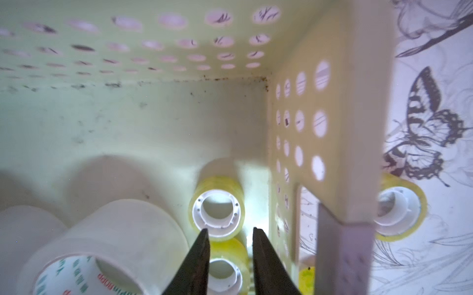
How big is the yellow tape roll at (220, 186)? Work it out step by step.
Physical span ≈ 4.2 cm
Opposite edges: (188, 208), (244, 208)
Apparent span = 244 - 188 = 56 px
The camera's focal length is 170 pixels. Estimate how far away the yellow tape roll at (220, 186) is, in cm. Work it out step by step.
Depth = focal length · physical span / apparent span = 170 · 4.2 / 56 = 12.8 cm
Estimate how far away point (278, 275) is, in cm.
6.3
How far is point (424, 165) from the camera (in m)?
0.130
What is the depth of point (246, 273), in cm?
13.5
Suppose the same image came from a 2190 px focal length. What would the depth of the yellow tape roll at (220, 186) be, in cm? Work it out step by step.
Depth = focal length · physical span / apparent span = 2190 · 4.2 / 56 = 164.2 cm
